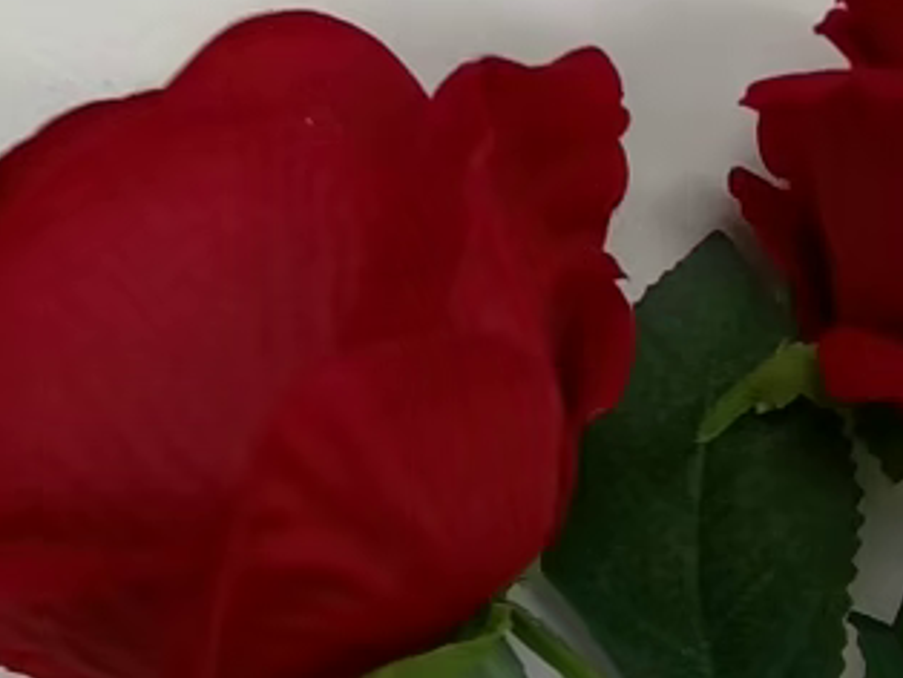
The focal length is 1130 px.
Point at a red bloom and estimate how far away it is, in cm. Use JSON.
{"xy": [260, 389], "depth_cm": 9.4}
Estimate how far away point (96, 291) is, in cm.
9.5
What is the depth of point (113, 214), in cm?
9.7
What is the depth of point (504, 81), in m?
0.10
